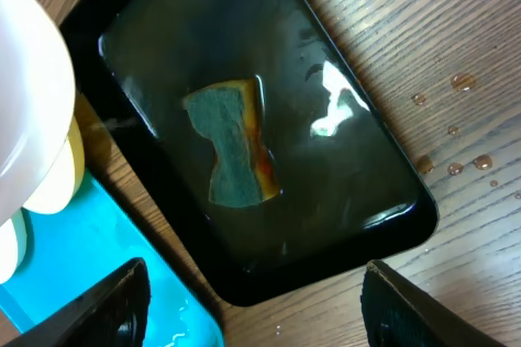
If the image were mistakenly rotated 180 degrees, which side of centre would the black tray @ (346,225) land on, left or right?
left

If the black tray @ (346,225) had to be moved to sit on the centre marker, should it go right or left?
left

